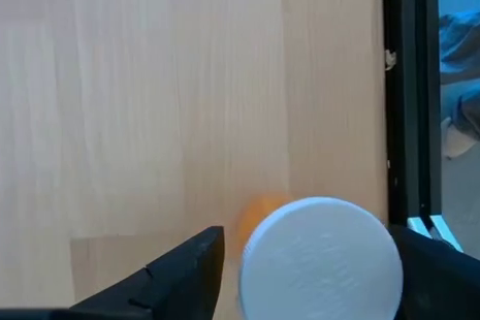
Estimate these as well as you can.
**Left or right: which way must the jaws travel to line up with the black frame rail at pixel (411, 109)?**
In this image, the black frame rail at pixel (411, 109) sits on the gripper's right.

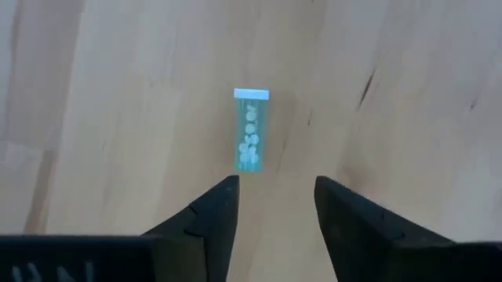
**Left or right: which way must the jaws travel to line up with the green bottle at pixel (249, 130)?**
In this image, the green bottle at pixel (249, 130) sits on the gripper's left.

